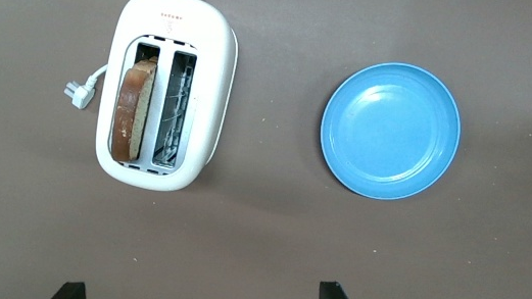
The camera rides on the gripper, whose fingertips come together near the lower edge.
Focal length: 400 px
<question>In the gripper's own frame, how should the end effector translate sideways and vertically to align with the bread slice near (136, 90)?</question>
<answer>left 3.1 inches; up 3.6 inches</answer>
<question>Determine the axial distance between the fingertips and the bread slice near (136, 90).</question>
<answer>8.9 inches</answer>
